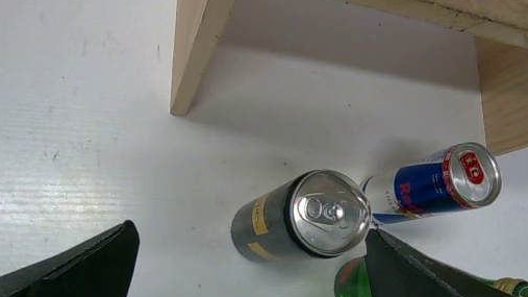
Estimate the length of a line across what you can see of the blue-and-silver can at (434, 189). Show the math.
Actual span: about 4.5 cm
Edges: (424, 161), (443, 212)
Span in the image = sqrt((443 - 424)^2 + (212 - 161)^2) = 54 px
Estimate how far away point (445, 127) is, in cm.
48.5
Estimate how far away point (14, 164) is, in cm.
32.6
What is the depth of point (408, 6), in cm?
21.8
